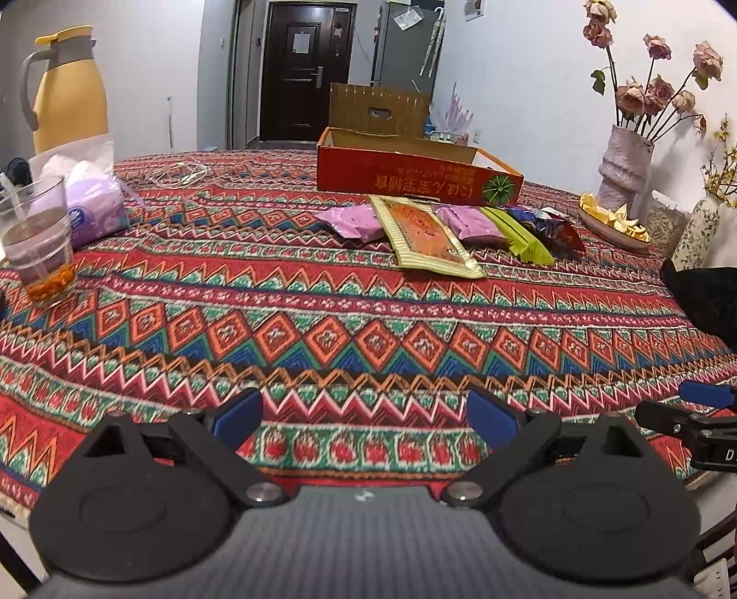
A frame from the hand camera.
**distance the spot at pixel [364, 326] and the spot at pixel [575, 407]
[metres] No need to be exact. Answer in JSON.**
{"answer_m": 0.17}

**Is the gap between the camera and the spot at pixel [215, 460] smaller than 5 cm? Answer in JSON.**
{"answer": false}

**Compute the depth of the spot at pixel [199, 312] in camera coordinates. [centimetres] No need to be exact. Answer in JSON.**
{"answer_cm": 24}

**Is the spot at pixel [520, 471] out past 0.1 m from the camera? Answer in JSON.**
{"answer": false}

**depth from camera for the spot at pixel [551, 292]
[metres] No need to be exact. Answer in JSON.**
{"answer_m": 0.33}

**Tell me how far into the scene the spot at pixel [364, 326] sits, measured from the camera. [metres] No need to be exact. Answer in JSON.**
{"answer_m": 0.25}

